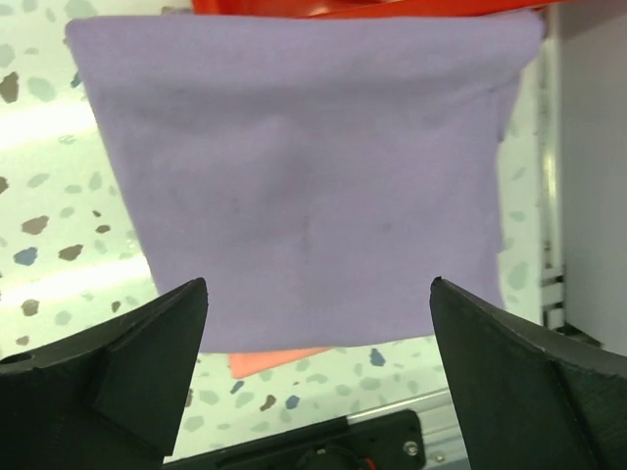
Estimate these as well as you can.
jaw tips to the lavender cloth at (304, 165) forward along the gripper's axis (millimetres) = 128
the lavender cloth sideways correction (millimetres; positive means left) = 11
